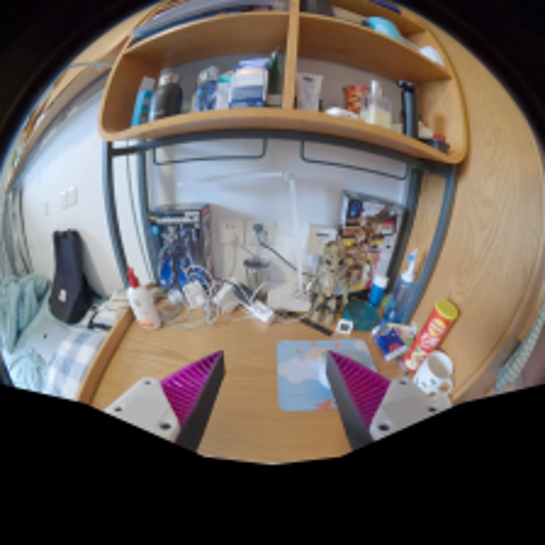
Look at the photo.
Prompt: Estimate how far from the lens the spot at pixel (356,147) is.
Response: 38.6 cm

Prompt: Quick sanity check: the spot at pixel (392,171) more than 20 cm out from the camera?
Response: Yes

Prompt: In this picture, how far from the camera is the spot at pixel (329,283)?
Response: 59.1 cm

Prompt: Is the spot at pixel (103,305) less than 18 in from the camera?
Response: No

